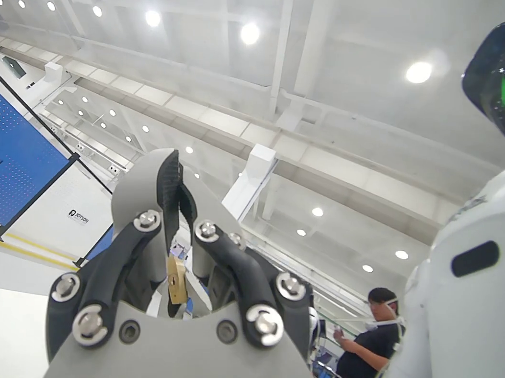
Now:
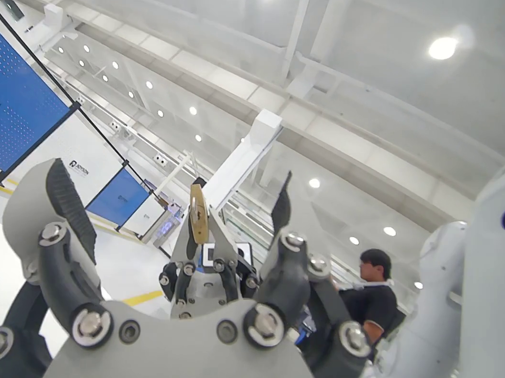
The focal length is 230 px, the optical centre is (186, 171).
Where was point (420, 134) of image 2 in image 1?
[412, 154]
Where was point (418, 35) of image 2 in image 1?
[393, 64]
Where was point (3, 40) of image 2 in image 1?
[6, 102]
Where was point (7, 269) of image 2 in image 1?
[8, 336]
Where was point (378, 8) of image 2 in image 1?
[351, 44]
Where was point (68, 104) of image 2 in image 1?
[67, 155]
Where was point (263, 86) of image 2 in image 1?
[254, 123]
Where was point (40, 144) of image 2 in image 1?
[40, 196]
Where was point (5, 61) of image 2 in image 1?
[8, 121]
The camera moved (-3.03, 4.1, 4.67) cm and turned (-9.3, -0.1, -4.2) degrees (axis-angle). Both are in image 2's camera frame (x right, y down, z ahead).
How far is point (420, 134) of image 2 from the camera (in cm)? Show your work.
In image 1: (412, 154)
Lens distortion: too large to triangulate
Estimated depth: about 579.2 cm
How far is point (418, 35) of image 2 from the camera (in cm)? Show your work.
In image 1: (393, 64)
Lens distortion: too large to triangulate
Estimated depth: about 475.3 cm
